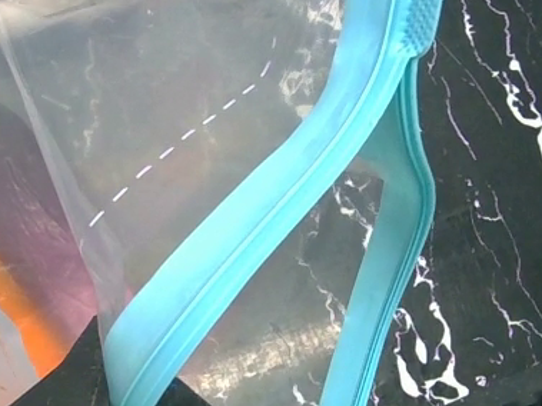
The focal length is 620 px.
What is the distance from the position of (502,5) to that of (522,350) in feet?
0.707

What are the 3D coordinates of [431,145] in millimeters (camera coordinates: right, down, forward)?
(93, -34, 407)

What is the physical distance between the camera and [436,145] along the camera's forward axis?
1.340 ft

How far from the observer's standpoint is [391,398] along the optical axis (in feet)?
1.220

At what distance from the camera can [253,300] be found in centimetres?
34.9

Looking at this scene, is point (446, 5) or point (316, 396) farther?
point (446, 5)

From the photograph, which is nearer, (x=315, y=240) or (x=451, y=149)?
(x=315, y=240)

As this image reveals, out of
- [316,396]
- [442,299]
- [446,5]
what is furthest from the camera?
[446,5]

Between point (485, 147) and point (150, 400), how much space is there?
0.368 m

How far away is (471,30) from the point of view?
429mm

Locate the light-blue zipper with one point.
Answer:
(276, 182)

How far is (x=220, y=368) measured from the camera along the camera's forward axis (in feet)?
1.108

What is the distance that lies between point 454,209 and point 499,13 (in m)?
0.130

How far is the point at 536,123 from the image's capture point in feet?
1.429

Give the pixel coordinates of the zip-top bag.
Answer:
[162,95]

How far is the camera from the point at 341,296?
1.209 ft

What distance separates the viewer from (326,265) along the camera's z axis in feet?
1.208

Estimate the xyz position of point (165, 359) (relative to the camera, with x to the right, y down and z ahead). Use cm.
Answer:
(-1.6, 2.4, 9.1)
